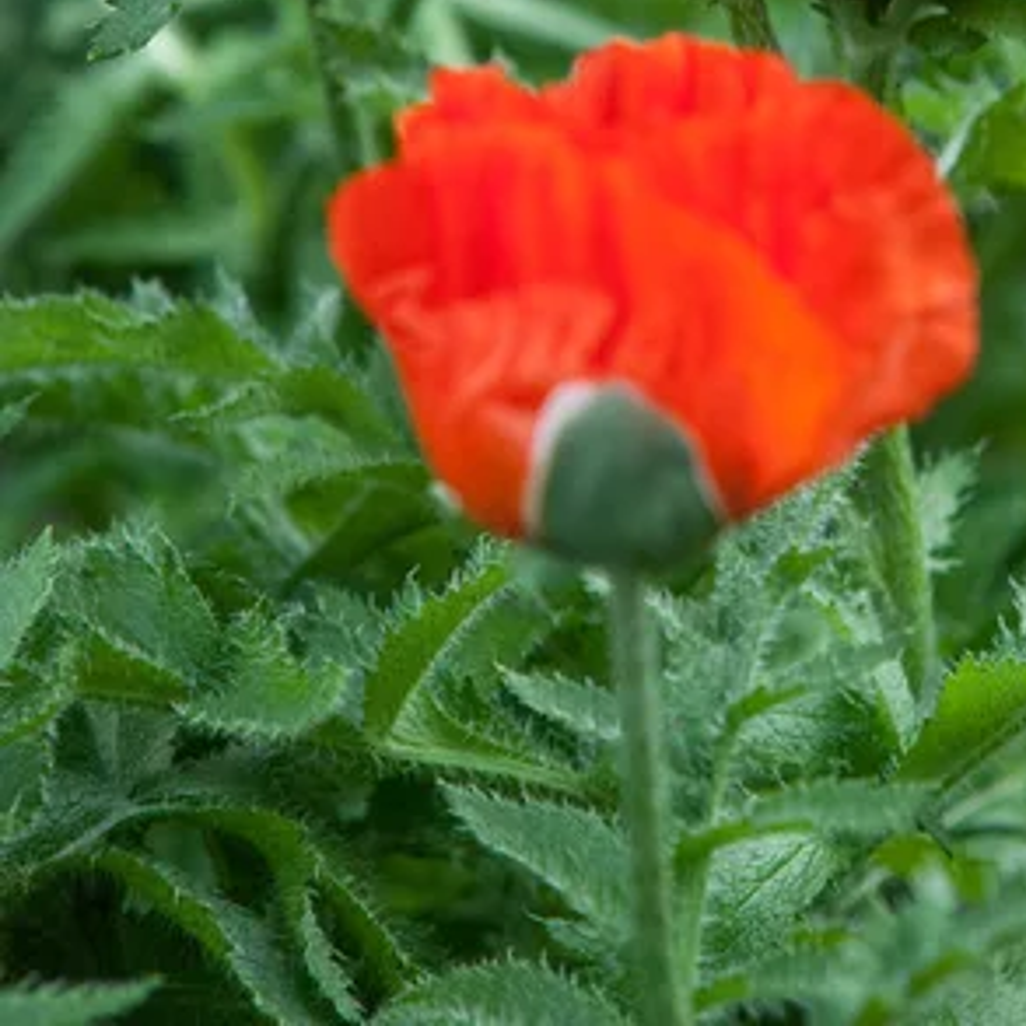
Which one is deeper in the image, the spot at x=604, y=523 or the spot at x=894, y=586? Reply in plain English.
The spot at x=894, y=586 sits farther back.
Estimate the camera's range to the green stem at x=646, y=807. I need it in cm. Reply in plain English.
About 62.5 centimetres from the camera.
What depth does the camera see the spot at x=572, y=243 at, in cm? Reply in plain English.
Around 58.5 centimetres.
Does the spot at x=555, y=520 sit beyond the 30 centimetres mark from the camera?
Yes.
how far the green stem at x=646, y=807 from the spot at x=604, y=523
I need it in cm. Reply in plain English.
Around 5.5 centimetres.
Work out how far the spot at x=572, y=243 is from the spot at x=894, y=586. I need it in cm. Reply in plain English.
Around 20.7 centimetres.
